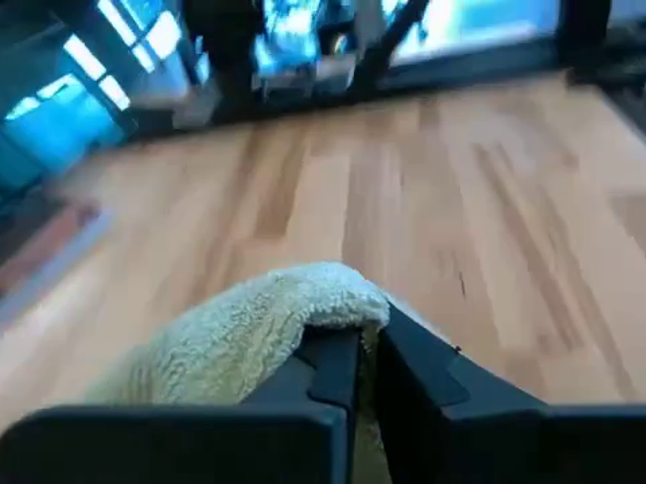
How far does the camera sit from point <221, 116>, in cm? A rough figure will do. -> Around 53 centimetres.
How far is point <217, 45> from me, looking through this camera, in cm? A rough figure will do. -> About 45 centimetres from the camera.
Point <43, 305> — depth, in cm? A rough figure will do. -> Roughly 35 centimetres.
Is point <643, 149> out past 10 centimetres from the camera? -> yes
